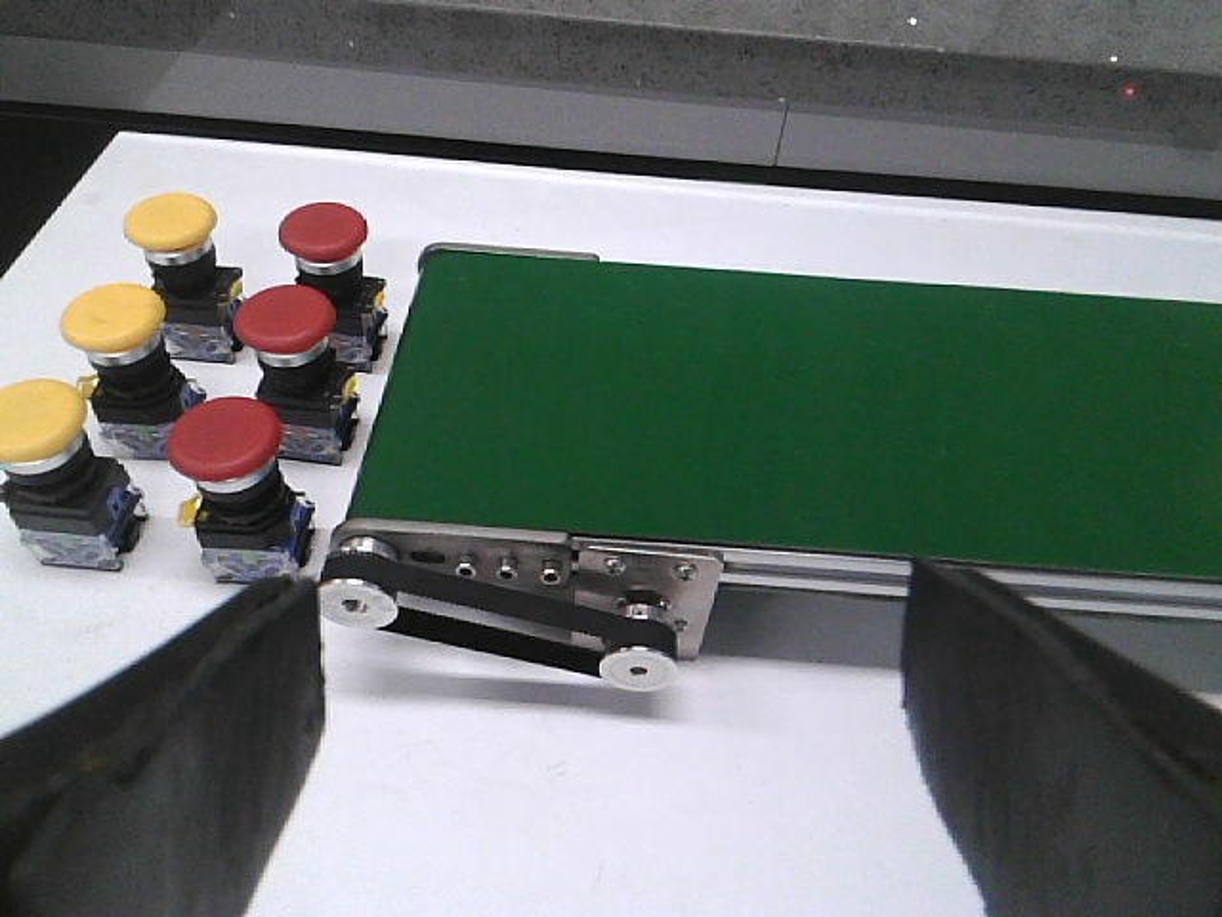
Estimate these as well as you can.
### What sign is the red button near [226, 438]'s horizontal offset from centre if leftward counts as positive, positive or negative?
positive

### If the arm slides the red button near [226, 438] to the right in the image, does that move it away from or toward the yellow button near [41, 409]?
away from

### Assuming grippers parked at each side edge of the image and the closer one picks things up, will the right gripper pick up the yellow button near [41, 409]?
no

